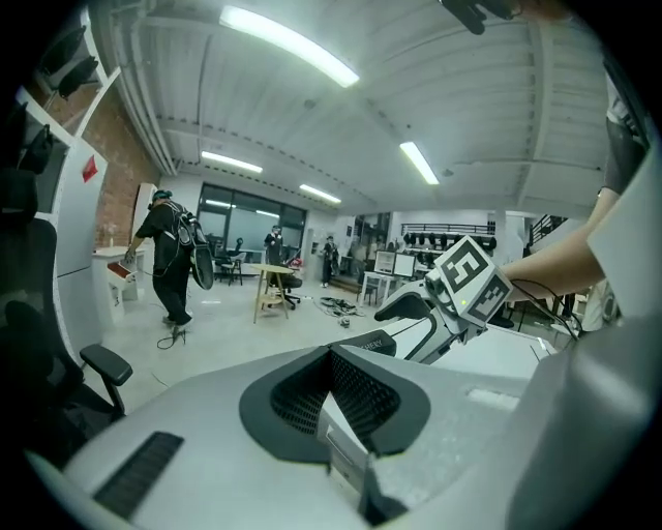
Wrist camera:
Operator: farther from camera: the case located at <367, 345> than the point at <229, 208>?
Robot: No
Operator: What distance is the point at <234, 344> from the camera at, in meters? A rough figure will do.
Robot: It's roughly 1.33 meters from the lens.
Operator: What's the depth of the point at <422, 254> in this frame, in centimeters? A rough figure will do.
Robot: 320 centimeters.
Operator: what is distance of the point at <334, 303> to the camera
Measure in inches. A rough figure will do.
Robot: That's 115 inches.
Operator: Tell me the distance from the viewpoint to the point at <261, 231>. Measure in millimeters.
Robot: It's about 4385 millimeters away.
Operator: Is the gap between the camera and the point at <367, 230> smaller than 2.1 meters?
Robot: No
